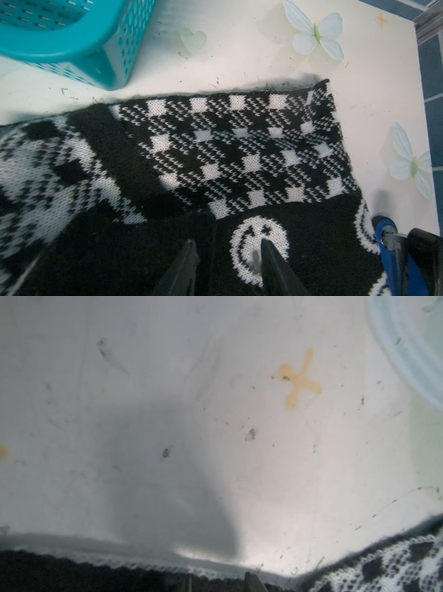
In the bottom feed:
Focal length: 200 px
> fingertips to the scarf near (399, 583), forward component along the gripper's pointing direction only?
1.1 inches
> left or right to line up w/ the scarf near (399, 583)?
Right
